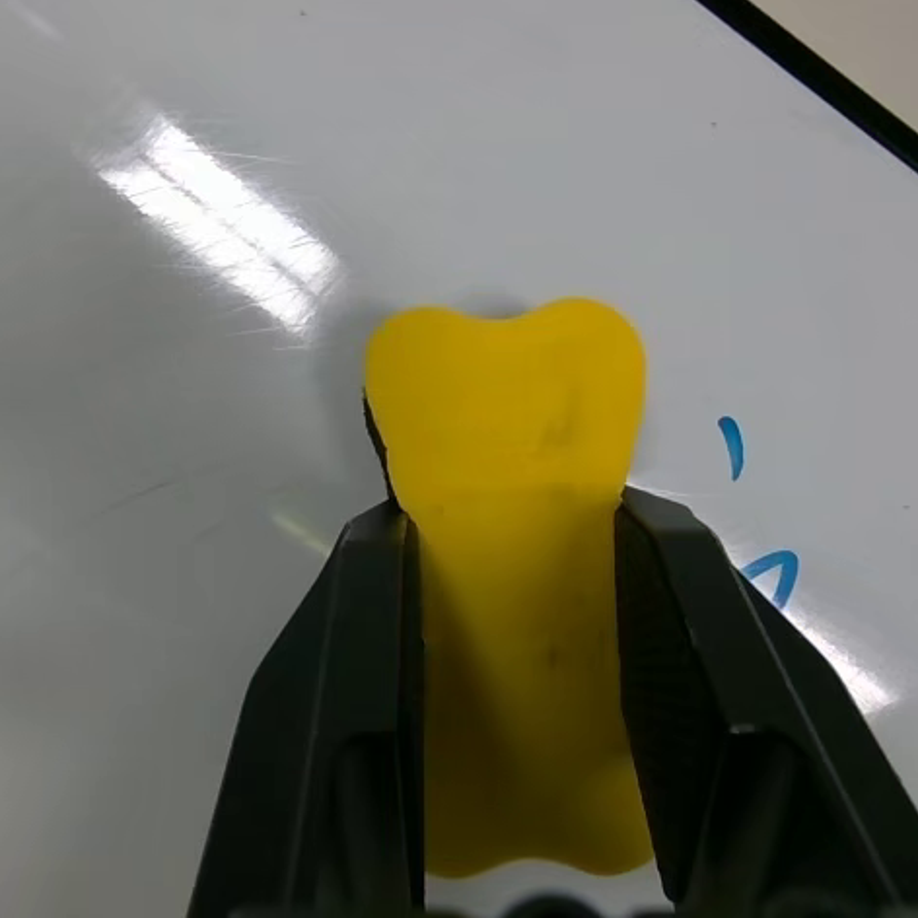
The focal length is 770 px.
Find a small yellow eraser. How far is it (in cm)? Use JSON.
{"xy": [506, 421], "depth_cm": 9.1}
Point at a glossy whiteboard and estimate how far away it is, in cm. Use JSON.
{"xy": [129, 216], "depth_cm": 10.5}
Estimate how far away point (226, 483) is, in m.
0.106
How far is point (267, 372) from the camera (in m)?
0.107
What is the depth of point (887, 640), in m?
0.121
